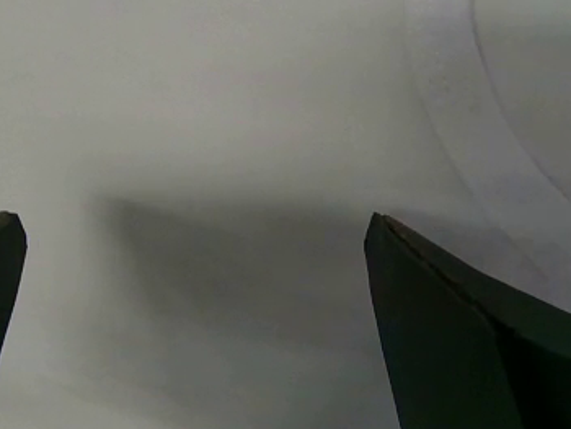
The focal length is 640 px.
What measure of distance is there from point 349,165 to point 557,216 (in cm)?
4.9

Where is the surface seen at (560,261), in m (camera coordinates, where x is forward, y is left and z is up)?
(0.158, -0.064, -0.011)

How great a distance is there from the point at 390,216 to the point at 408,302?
1.63 inches

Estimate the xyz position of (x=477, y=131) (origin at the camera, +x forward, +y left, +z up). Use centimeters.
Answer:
(15.1, -4.4, 1.9)

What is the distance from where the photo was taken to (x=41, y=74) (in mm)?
169

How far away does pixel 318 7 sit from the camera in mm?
148

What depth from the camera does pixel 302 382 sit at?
185mm

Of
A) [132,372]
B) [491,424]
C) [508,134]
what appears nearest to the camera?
[491,424]

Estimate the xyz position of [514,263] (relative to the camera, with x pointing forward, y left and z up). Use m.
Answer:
(0.160, -0.054, -0.011)

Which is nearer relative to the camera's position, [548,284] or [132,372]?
[548,284]

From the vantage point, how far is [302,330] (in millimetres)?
179

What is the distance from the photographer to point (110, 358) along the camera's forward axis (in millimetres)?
197

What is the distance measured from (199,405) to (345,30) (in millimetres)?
117

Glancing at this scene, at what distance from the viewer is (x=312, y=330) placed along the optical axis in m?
0.178

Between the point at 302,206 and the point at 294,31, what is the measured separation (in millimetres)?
44

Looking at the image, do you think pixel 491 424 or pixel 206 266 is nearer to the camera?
pixel 491 424

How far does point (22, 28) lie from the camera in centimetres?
16.5

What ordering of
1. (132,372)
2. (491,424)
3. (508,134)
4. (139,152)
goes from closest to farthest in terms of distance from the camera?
(491,424) → (508,134) → (139,152) → (132,372)

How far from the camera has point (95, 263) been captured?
0.186m

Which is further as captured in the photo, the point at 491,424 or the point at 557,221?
the point at 557,221

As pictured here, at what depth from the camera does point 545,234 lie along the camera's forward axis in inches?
6.14

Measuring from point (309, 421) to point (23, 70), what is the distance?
12.8 centimetres
